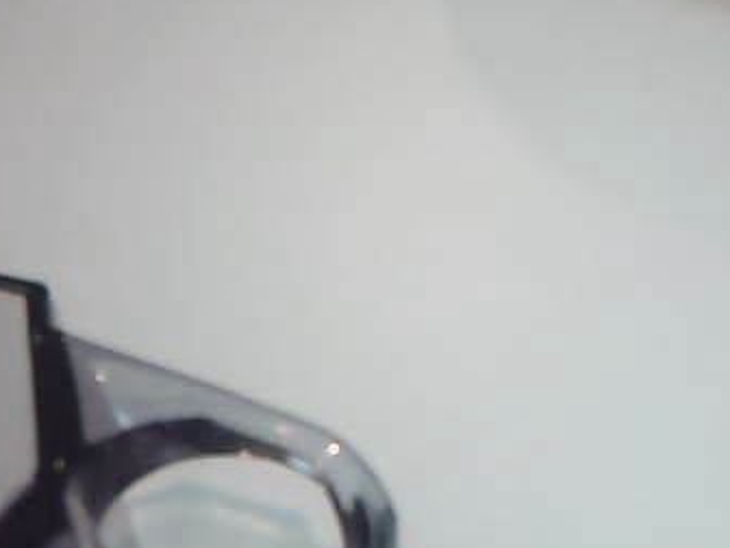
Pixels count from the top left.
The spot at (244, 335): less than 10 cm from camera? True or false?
false
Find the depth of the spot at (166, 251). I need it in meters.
0.314 m
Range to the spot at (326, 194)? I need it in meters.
0.318 m
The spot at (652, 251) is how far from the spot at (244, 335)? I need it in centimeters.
11.8 cm
